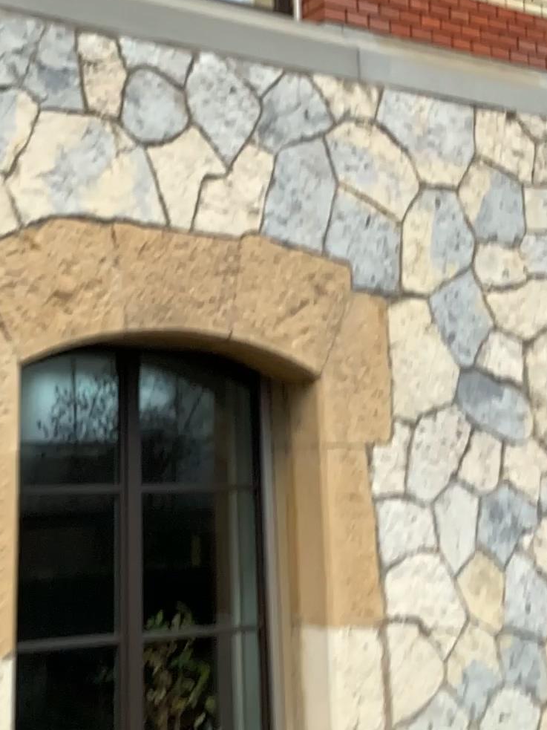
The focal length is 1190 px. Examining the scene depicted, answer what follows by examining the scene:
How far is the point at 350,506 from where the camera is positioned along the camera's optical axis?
4.88 m

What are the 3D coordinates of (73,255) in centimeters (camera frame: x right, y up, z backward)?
(-73, 39, -427)

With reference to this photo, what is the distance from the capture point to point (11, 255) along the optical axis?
4130 millimetres

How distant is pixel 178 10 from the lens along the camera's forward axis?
4685 mm

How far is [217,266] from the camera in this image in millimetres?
4627

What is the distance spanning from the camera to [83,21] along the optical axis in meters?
4.43

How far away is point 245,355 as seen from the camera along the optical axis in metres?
4.78

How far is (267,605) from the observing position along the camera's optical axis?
16.5 feet

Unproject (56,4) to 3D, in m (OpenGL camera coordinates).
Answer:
(-0.82, 1.36, -4.37)

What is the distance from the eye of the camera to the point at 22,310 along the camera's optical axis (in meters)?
4.14

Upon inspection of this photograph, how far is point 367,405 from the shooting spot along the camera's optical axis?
4.98 metres

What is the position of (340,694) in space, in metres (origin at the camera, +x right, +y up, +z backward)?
(0.25, -1.26, -4.81)

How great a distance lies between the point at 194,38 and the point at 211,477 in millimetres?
1814
